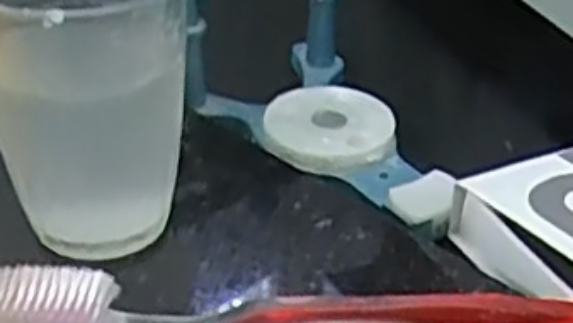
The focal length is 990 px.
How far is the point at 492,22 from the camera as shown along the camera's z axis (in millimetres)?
533

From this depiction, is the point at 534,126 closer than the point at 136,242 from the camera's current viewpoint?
No

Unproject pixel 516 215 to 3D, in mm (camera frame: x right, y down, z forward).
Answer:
(80, 19, 339)

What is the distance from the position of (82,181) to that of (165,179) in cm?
3.1

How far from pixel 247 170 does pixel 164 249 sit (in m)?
0.054

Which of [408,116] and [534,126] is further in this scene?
[408,116]

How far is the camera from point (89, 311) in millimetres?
301

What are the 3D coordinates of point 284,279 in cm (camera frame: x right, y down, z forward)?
(0.0, 4.0, 33.3)

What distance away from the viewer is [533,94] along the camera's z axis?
50.3cm

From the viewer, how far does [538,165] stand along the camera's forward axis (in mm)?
375

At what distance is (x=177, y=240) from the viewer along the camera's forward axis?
0.348 metres

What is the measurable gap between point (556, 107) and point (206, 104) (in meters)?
0.175

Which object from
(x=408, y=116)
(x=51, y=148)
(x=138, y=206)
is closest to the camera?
(x=51, y=148)

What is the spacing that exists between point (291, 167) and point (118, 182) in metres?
0.090

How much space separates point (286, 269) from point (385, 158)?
0.090 m

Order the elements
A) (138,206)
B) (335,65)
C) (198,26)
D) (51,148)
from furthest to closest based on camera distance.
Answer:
(335,65), (198,26), (138,206), (51,148)

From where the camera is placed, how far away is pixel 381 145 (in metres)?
0.411

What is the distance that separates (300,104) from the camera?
42.8 cm

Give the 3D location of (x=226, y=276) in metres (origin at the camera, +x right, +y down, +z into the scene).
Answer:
(-0.020, 0.039, 0.335)

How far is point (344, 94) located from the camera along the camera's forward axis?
17.20 inches

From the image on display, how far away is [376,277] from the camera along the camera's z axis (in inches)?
12.95

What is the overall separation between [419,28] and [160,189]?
0.975 feet
